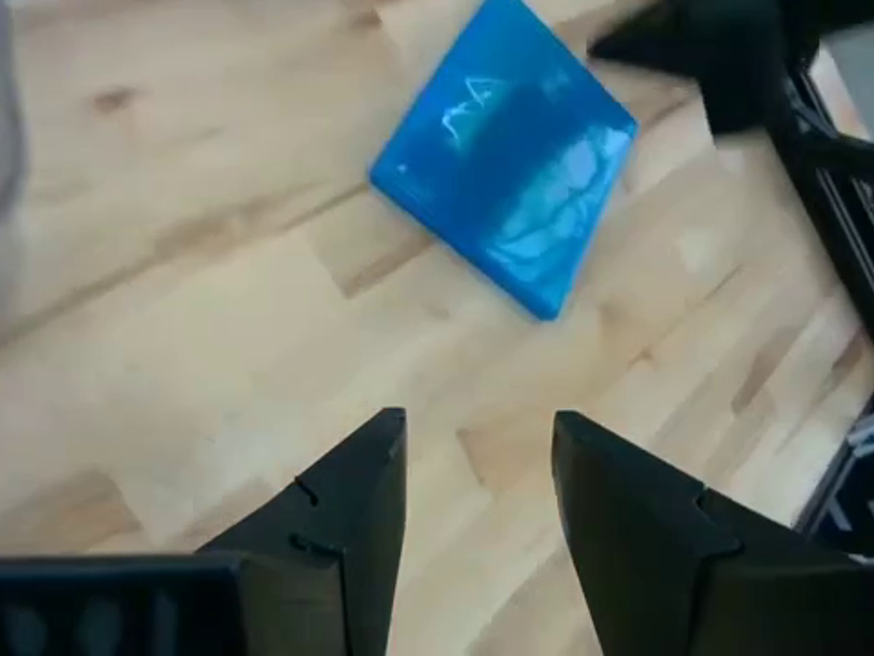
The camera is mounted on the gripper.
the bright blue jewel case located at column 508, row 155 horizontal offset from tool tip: 3.7 centimeters right
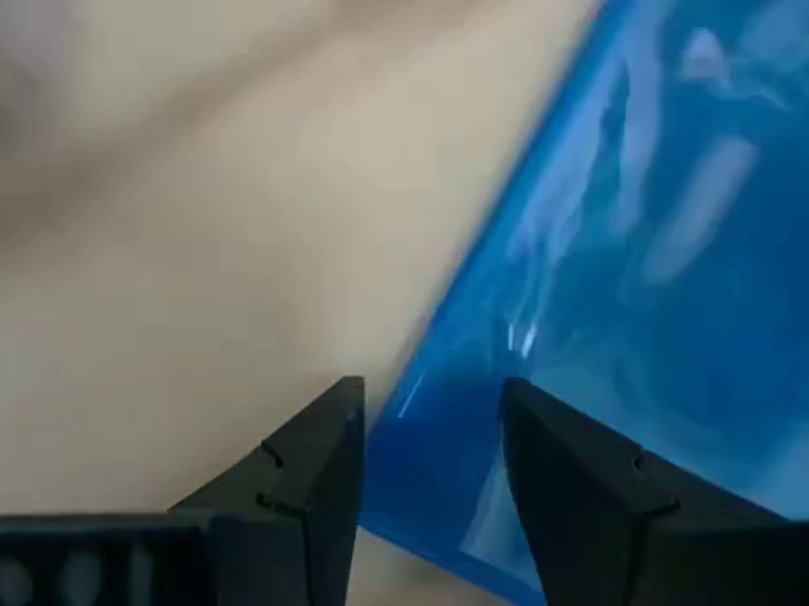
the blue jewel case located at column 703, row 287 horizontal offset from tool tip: 6.8 centimeters right
